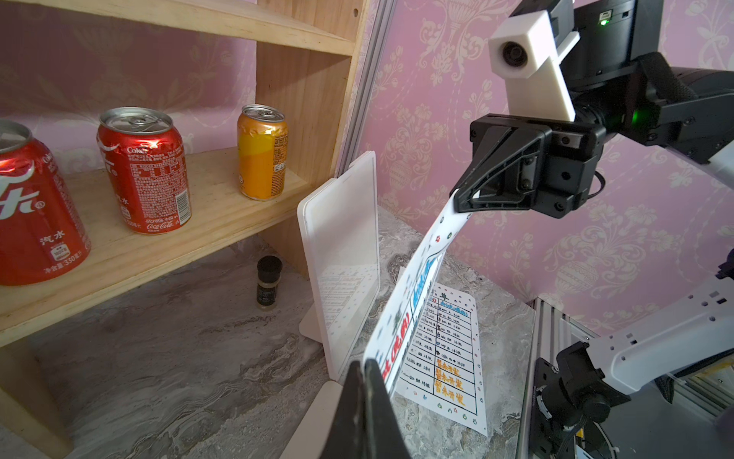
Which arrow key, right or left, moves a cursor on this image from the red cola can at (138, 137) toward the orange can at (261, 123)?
Right.
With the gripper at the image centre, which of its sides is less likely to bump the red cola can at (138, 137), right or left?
Right.
